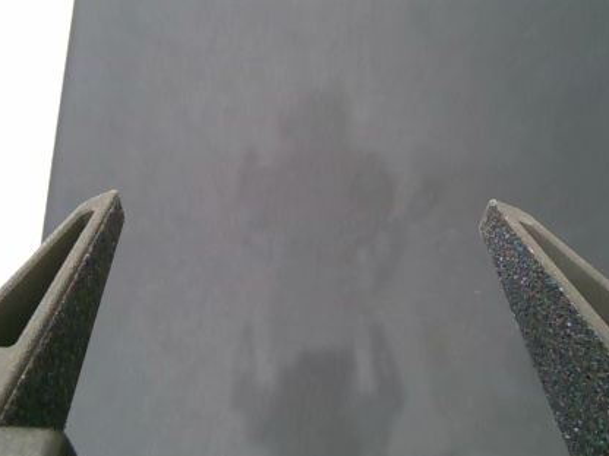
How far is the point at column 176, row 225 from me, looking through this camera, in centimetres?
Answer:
42.1 centimetres, roughly.
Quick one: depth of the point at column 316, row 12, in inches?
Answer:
It's roughly 18.3 inches from the lens.
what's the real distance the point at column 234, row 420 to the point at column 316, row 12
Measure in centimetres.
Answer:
I get 38.2 centimetres.
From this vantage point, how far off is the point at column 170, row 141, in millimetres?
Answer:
The camera is 439 millimetres from the point at column 170, row 141.
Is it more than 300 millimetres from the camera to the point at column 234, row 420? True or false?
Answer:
true
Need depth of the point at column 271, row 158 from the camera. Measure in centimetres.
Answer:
The point at column 271, row 158 sits about 43.1 centimetres away.
